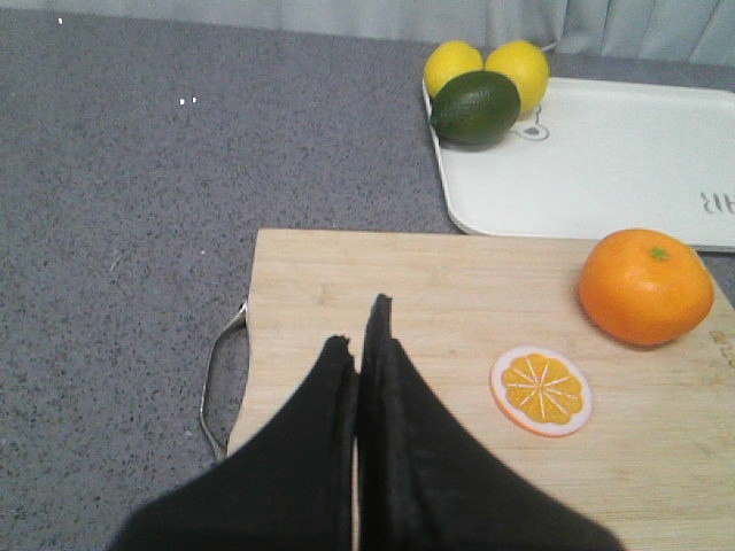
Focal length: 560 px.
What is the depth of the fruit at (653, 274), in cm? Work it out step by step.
Physical size ≈ 7.1 cm
Edges: (621, 338), (672, 237)
Apparent size = √((672 - 621)² + (338 - 237)²) = 113 px
Depth = focal length × physical size / apparent size = 560 × 7.1 / 113 = 35.2 cm
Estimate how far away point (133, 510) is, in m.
0.272
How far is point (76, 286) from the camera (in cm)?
36.7
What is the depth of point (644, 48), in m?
0.718
